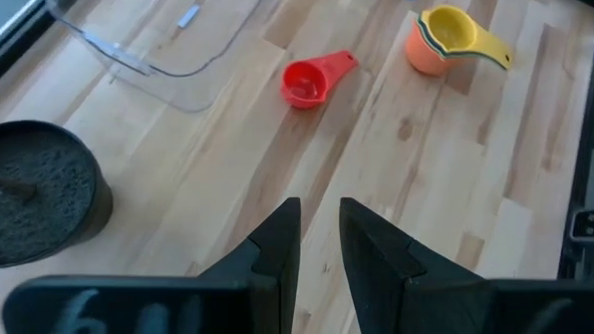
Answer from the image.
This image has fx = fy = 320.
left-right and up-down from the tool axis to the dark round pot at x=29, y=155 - 24.4 cm to the left; 3.9 cm down.
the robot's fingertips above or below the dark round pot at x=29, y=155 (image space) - Below.
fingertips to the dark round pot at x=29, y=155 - 29.9 cm.
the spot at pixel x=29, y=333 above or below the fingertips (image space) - Below.
